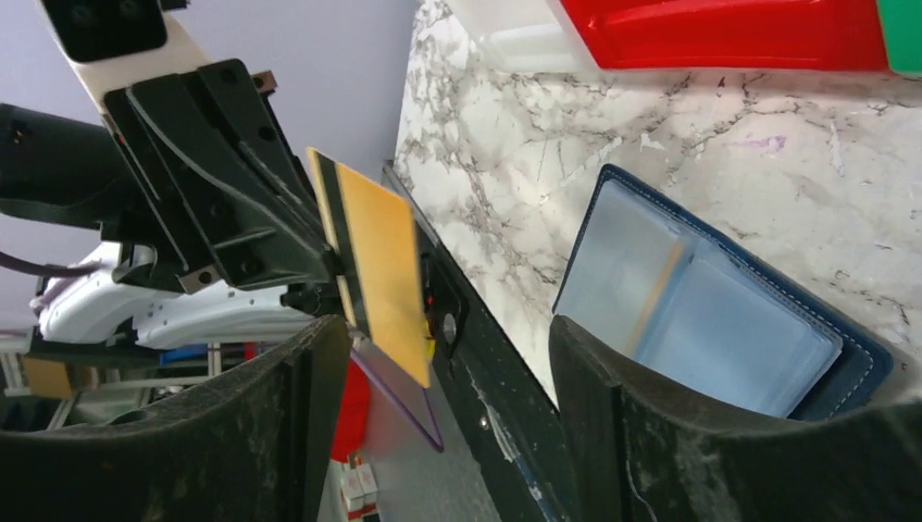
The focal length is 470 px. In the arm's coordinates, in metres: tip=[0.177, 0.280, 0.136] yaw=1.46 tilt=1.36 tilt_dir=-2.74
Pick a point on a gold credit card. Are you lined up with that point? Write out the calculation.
Gold credit card: pixel (366, 214)
Where the gripper would land, going straight down: (704, 323)
Gap right in the image ≈ -0.008 m
Gap up in the image ≈ 0.034 m
Image right, in the arm's axes = (cos(yaw), sin(yaw)) = (cos(1.46), sin(1.46)) = (0.111, 0.994)
Image up, in the arm's axes = (-sin(yaw), cos(yaw)) = (-0.994, 0.111)
Move = gap right * image right + gap up * image up = -0.008 * (0.111, 0.994) + 0.034 * (-0.994, 0.111) = (-0.035, -0.004) m
Target = tip + move = (0.177, 0.280) + (-0.035, -0.004) = (0.142, 0.276) m
Length of the move = sqrt((-0.035)^2 + (-0.004)^2) = 0.035 m
Lined up (within 0.02 m)? 0.035 >= 0.02, so no
